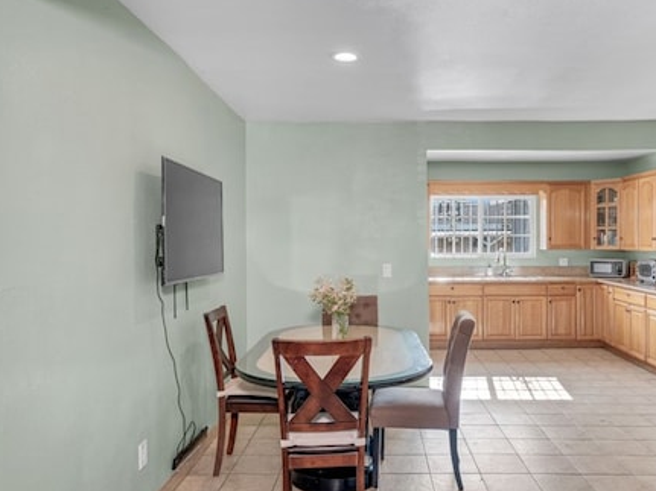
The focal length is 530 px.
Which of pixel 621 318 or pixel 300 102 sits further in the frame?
pixel 621 318

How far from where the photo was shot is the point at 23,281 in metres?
1.78

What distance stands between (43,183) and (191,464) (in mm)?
2085

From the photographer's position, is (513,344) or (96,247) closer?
(96,247)

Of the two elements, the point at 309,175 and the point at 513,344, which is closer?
the point at 309,175

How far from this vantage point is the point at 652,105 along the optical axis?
12.7 ft

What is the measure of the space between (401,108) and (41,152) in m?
2.75

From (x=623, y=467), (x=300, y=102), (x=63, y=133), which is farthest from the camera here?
(x=300, y=102)

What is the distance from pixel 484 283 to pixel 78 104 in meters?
5.33

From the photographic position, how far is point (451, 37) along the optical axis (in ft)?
8.52

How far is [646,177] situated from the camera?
5.72 meters

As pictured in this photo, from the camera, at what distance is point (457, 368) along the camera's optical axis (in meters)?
2.84

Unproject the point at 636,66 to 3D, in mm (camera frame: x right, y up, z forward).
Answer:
(1803, 1048, 2973)

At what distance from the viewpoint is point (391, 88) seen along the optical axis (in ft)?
11.5

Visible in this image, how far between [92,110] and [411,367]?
190cm

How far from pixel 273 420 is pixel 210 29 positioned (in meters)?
2.85

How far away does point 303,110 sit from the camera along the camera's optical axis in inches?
164

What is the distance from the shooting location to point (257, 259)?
15.2ft

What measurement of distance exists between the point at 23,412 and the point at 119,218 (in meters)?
0.90

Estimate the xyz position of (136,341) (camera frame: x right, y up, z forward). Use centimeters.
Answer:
(-89, -45, 257)

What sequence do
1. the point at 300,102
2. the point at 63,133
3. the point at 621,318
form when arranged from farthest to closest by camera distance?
the point at 621,318
the point at 300,102
the point at 63,133

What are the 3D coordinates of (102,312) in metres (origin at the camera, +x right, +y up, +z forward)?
(-0.92, -0.27, 2.26)

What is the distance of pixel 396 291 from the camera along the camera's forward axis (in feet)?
14.9
